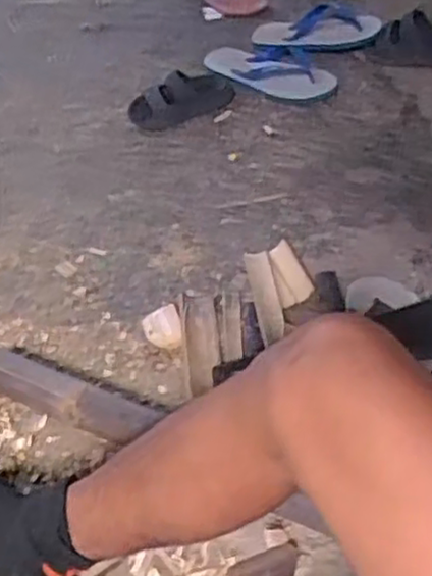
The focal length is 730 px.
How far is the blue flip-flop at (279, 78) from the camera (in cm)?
133.8
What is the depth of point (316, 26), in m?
1.357
